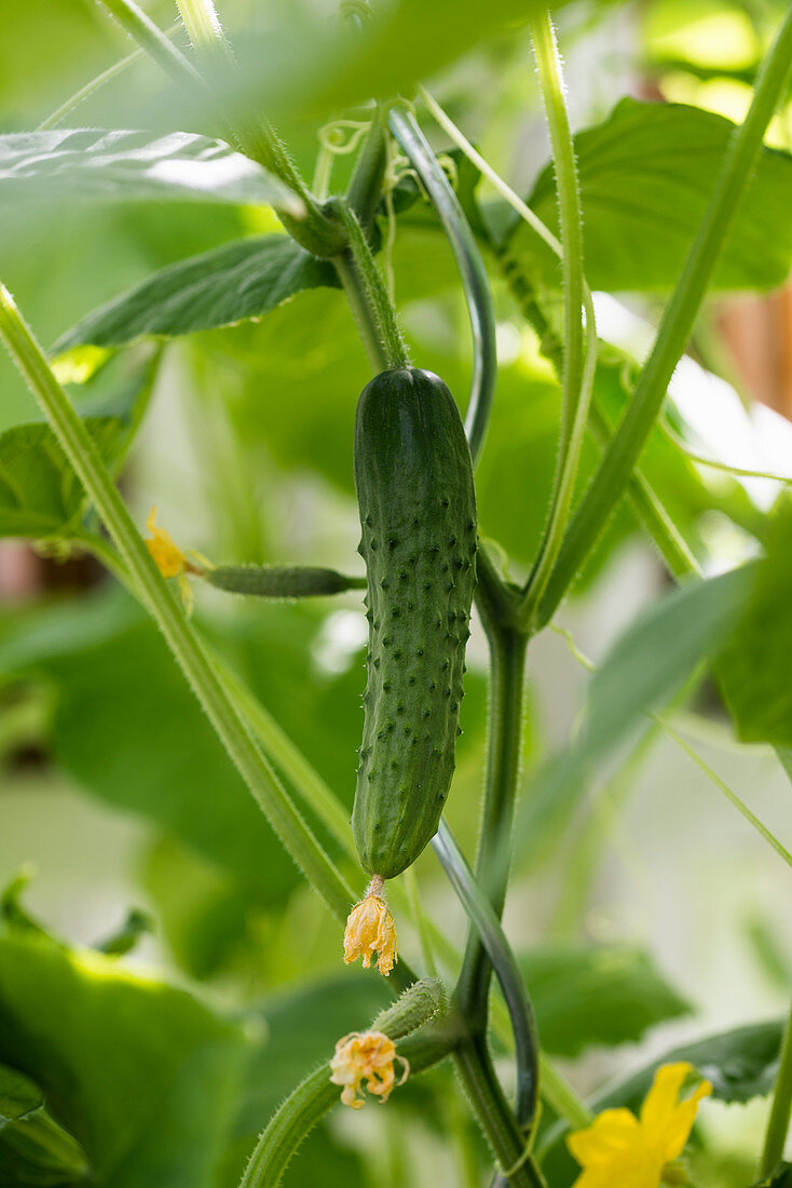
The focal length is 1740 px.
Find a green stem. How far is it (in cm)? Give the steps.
Pixel: (575, 304)
Edges: (532, 617), (546, 9)
Apparent size = sqrt((546 - 532)^2 + (617 - 9)^2) = 608 px
True size ≈ 14.9 cm
Distance = focal length * true size / apparent size = 1740 * 14.9 / 608 = 42.6 cm
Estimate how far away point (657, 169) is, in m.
0.558
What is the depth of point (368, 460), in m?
0.401
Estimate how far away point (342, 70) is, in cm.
26.6
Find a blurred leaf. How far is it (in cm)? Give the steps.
Pixel: (631, 692)
Edges: (516, 850), (748, 565)
Apparent size = sqrt((748 - 516)^2 + (850 - 565)^2) = 367 px
True size ≈ 6.7 cm
Distance = focal length * true size / apparent size = 1740 * 6.7 / 367 = 31.8 cm
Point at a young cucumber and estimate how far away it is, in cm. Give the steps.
Pixel: (412, 607)
Edges: (394, 875), (420, 372)
Apparent size = sqrt((420 - 394)^2 + (875 - 372)^2) = 504 px
True size ≈ 11.1 cm
Distance = focal length * true size / apparent size = 1740 * 11.1 / 504 = 38.3 cm
